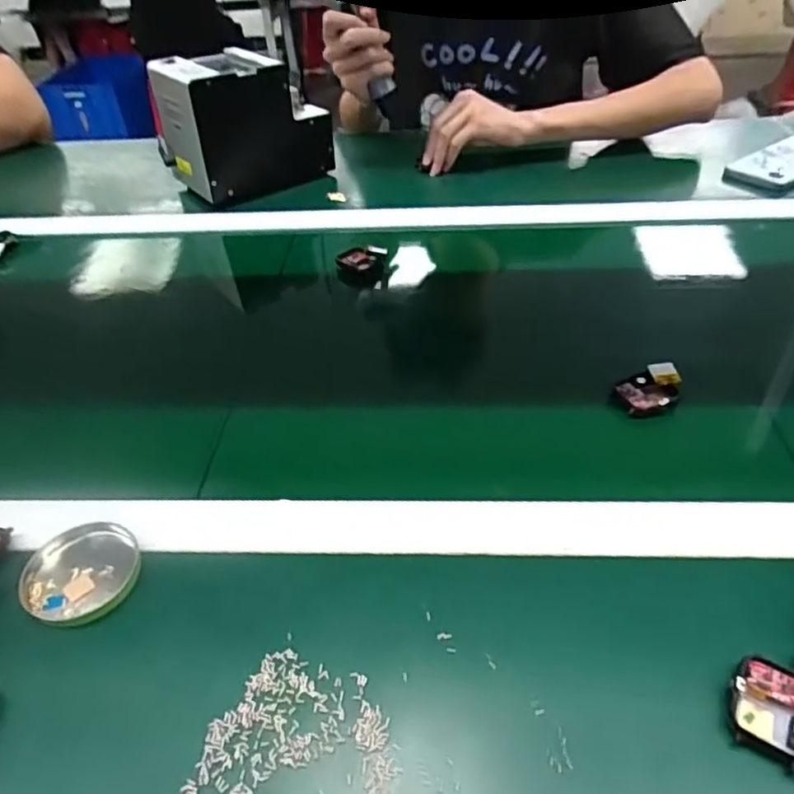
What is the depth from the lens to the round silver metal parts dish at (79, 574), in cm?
37.9
